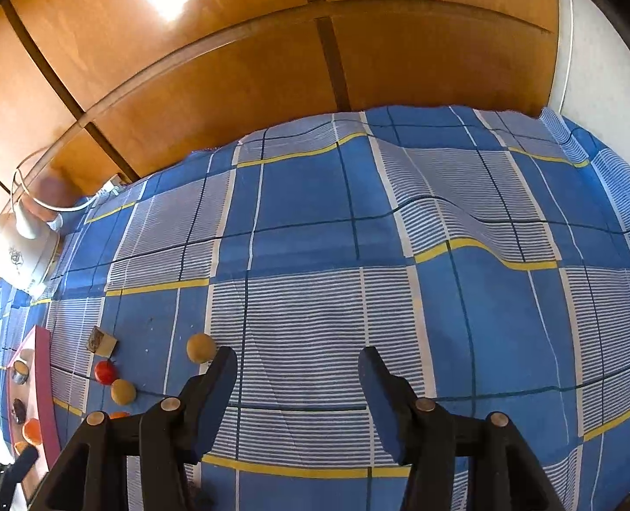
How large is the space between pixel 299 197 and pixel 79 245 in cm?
39.0

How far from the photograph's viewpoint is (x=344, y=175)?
10.33 inches

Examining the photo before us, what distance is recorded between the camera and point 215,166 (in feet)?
1.050

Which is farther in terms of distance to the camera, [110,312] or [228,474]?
[110,312]

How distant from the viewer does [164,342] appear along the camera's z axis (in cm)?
20.9

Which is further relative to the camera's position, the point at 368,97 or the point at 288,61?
the point at 368,97

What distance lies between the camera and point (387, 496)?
113 mm

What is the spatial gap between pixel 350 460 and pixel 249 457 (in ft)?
0.232

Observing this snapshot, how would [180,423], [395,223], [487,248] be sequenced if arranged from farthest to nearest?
[395,223], [487,248], [180,423]

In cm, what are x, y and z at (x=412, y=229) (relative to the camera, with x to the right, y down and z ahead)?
(7.8, -2.2, 20.7)

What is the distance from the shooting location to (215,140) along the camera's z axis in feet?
1.209

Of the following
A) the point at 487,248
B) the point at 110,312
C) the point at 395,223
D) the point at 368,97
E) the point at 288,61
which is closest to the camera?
the point at 487,248

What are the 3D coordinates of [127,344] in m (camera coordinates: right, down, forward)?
(-0.192, 0.088, 0.215)

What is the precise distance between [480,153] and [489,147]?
2.2 cm

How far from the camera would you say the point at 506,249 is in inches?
7.49

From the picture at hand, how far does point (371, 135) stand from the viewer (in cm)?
27.6

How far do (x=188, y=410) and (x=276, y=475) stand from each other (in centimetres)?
12.2

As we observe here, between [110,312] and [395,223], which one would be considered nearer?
[395,223]

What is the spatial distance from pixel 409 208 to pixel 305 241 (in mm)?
93

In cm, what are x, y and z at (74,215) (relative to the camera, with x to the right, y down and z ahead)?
(-50.9, -10.3, 40.0)

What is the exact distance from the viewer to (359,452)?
0.135 meters

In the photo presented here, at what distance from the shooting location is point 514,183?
0.722 feet

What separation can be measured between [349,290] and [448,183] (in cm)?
15.0
